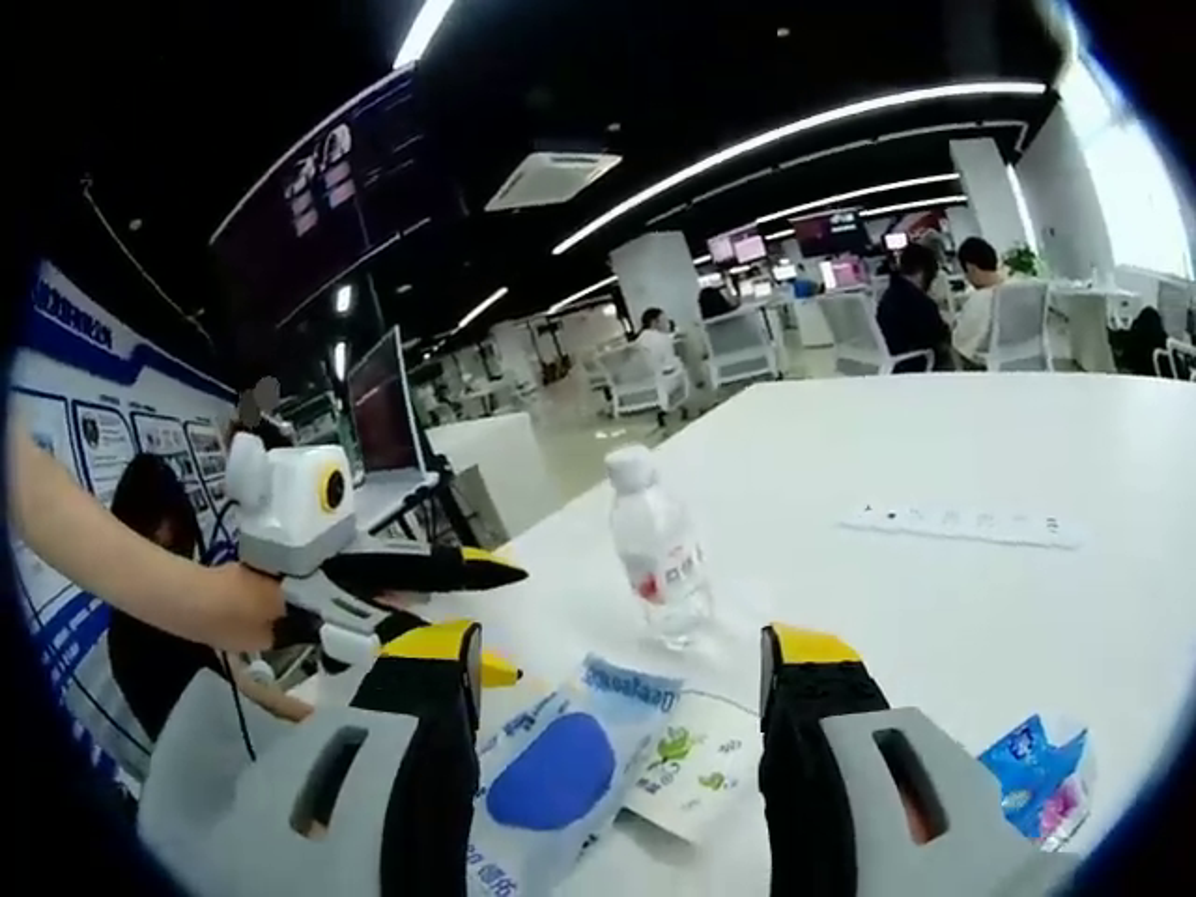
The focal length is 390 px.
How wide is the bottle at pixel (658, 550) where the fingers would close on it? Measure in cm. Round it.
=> 5 centimeters
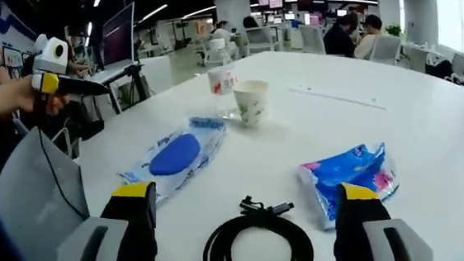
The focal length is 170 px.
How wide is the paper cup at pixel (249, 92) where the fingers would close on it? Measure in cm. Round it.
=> 6 centimeters
